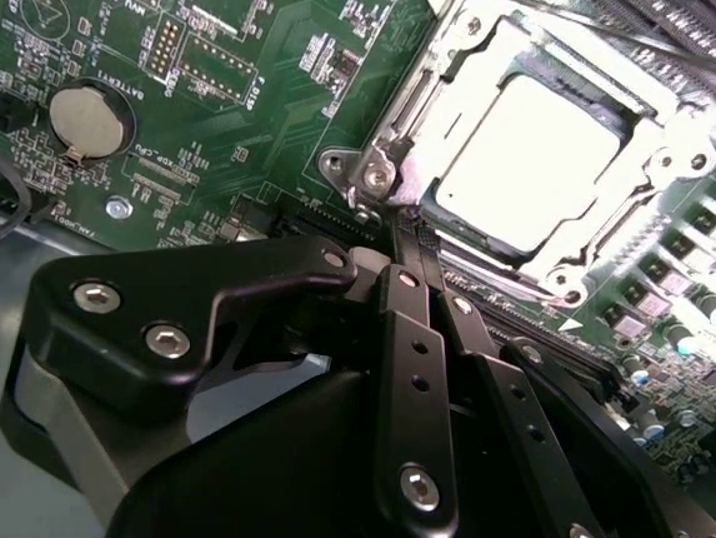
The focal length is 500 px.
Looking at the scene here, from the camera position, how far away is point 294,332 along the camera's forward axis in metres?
0.110

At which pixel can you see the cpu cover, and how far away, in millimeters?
(461, 68), 128 millimeters

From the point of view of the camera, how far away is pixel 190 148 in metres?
0.147

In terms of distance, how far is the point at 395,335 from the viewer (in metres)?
0.094

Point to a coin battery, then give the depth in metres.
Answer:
(93, 118), 0.137 metres

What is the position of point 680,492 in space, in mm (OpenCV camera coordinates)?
(59, 41, 88)

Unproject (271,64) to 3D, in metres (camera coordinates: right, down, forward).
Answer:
(-0.023, -0.056, 0.135)

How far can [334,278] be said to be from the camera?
10.8 centimetres

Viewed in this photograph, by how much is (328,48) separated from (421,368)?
91 mm

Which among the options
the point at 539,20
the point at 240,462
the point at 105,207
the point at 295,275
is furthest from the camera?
the point at 105,207

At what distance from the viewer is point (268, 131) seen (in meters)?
0.144

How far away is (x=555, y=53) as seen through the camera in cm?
12.8

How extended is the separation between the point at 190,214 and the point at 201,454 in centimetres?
10.7

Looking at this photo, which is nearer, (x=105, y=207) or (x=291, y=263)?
(x=291, y=263)

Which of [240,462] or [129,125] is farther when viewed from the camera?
[129,125]

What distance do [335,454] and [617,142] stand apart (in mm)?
117

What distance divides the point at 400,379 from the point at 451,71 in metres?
0.086

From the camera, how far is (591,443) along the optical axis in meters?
0.097

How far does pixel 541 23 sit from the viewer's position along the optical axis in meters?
0.125
